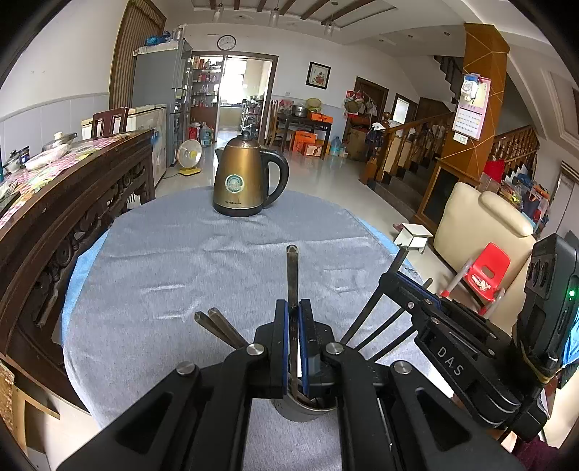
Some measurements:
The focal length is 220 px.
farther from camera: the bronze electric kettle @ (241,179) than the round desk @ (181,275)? Yes.
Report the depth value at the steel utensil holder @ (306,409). 6.8 inches.
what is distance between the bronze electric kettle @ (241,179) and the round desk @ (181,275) 11.4 inches.
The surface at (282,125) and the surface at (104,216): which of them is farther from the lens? The surface at (282,125).
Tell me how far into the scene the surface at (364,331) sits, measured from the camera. 14.4 inches.
